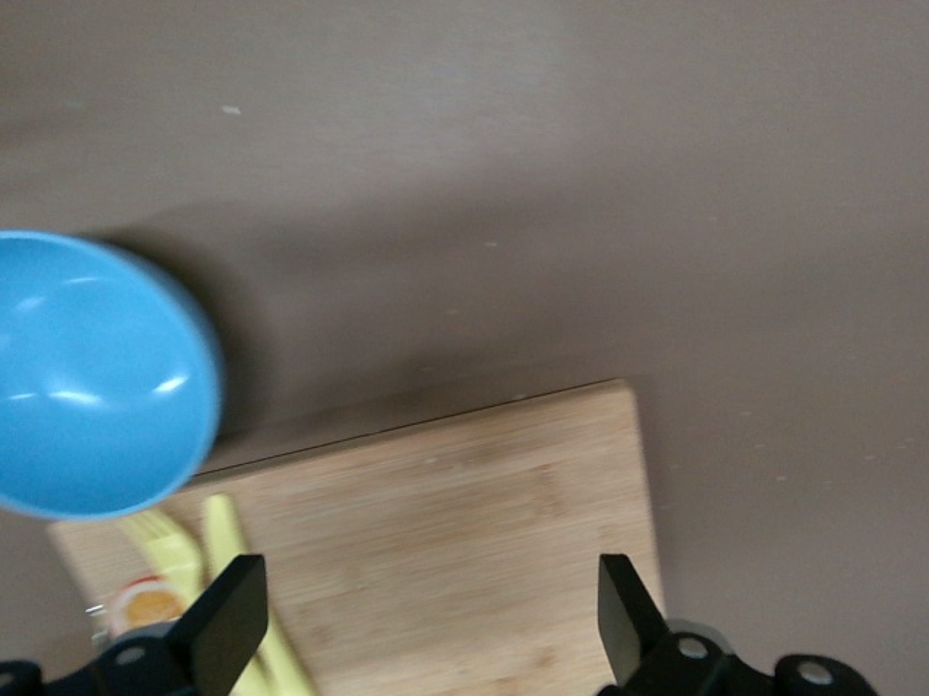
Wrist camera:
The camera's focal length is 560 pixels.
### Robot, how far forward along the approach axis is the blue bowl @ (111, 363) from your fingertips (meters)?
About 0.121 meters

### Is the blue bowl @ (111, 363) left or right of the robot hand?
Left

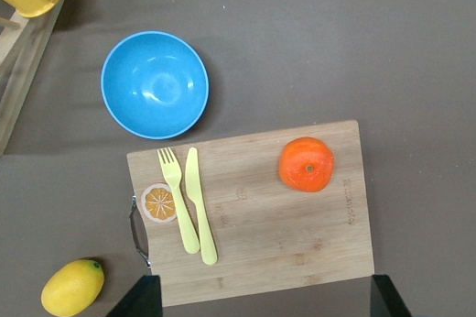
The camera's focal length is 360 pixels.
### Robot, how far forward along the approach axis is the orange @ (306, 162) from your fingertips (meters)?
About 0.286 meters

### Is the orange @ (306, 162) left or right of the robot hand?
Right

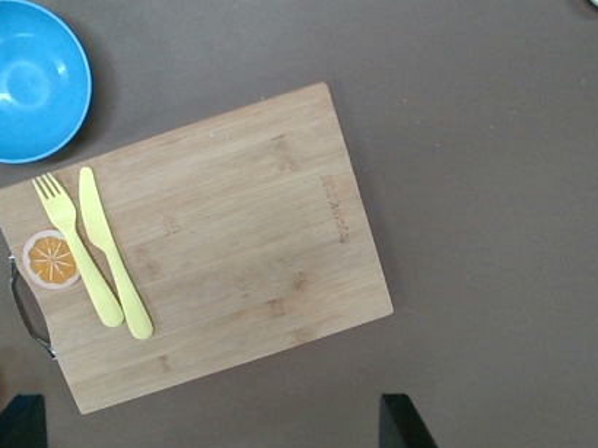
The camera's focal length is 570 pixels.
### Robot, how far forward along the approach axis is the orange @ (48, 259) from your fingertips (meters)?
About 0.362 meters

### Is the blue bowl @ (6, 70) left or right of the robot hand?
Left

